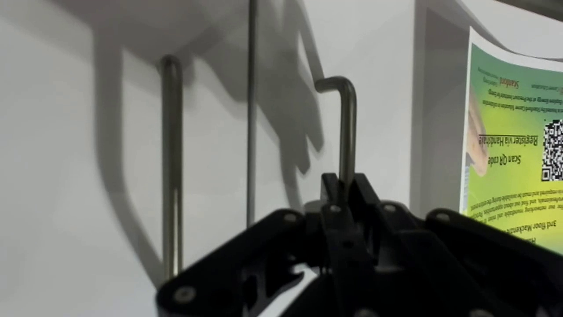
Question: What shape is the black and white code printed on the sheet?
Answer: The printed code is square.

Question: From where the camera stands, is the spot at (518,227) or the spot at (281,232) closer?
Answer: The spot at (281,232)

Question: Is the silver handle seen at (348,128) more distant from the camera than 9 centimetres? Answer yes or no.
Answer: Yes

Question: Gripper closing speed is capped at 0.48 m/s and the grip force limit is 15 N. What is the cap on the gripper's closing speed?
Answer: The gripper's closing speed is capped at 0.48 m/s.

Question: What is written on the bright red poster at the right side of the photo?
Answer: The poster at the right is green and yellow rather than red, and its upside-down text includes "Scan QR code".

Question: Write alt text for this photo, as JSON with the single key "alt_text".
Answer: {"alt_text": "A black gripper reaching toward metal bar handles on white cabinet doors, with a printed sheet to the right."}

